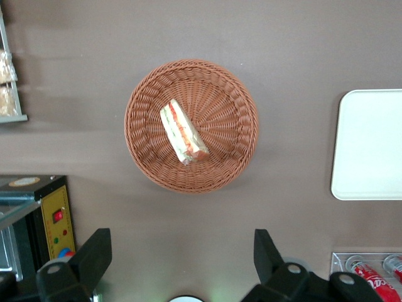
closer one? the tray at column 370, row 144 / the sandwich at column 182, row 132 Pretty sure it's the sandwich.
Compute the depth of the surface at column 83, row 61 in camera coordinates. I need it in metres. Looks like 0.561 m.
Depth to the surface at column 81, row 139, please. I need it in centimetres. Roughly 60.2 cm from the viewpoint.
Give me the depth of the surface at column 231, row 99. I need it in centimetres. Somewhere near 55.4 cm.
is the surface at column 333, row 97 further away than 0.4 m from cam yes
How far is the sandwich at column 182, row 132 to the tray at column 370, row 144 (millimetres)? Close to 450 mm.
